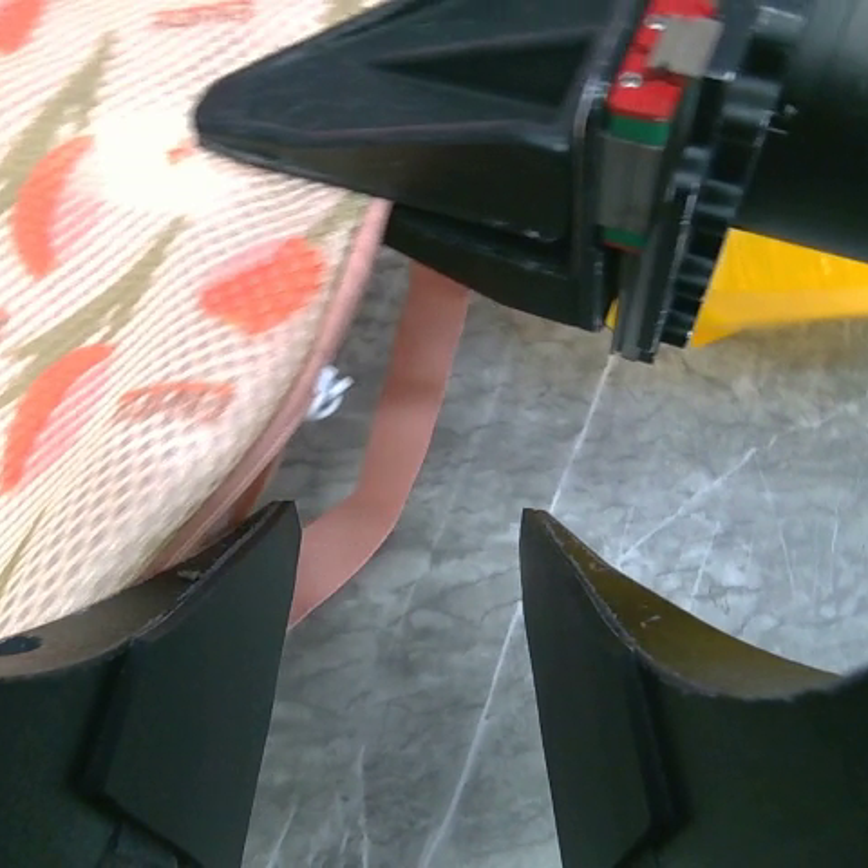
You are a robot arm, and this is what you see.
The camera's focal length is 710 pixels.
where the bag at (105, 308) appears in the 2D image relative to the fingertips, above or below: Above
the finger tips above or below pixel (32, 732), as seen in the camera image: Above
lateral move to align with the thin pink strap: Left by 2.6 centimeters
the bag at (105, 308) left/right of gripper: Left
